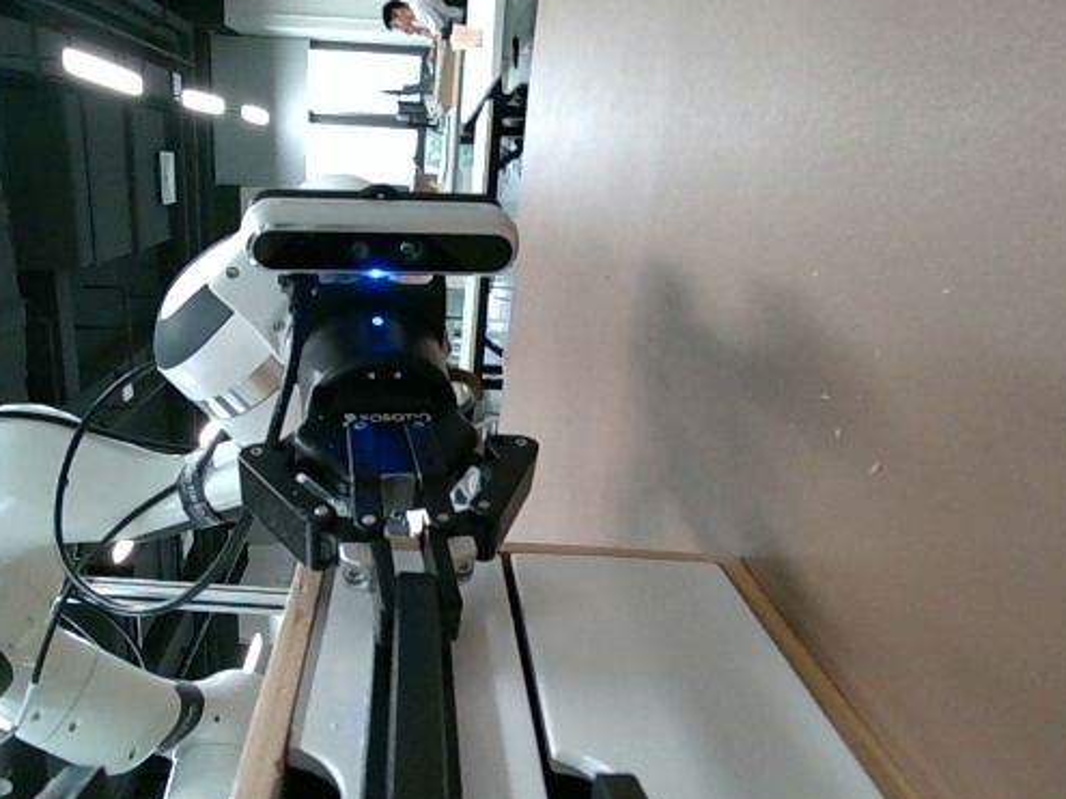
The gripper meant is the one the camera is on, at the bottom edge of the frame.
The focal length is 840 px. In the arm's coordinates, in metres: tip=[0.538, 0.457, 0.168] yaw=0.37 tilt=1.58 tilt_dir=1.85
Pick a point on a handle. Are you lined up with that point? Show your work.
Handle: pixel (418, 785)
Where the gripper would land if lowered straight down: right of the image
Offset right in the image ≈ -0.013 m
Offset up in the image ≈ 0.034 m
Image right, in the arm's axes = (cos(yaw), sin(yaw)) = (cos(0.37), sin(0.37)) = (0.932, 0.362)
Image up, in the arm's axes = (-sin(yaw), cos(yaw)) = (-0.362, 0.932)
Move = offset right × image right + offset up × image up = -0.013 × (0.932, 0.362) + 0.034 × (-0.362, 0.932) = (-0.024, 0.027) m
Target = tip + move = (0.538, 0.457) + (-0.024, 0.027) = (0.514, 0.484) m
Length of the move = √((-0.024)² + 0.027²) = 0.036 m
Lined up (within 0.02 m)? 0.036 ≥ 0.02, so no
